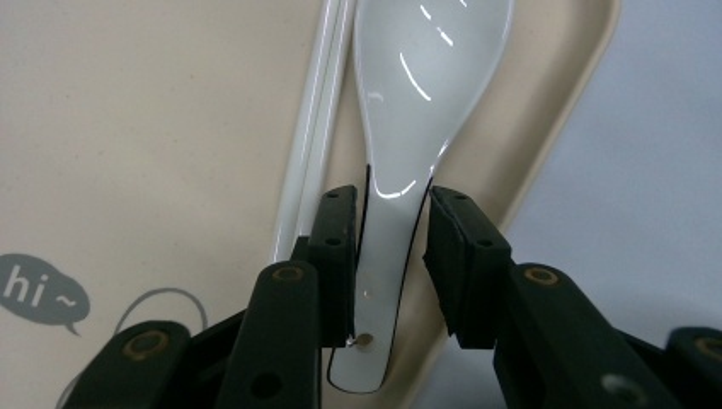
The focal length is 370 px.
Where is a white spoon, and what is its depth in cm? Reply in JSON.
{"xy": [429, 41], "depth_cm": 9.6}
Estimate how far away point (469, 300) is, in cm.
7.4
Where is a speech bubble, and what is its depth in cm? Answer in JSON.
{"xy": [43, 295], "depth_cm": 11.3}
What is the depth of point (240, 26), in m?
0.11
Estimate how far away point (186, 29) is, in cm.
11.3
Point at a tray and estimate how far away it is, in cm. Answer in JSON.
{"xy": [152, 87], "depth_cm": 11.3}
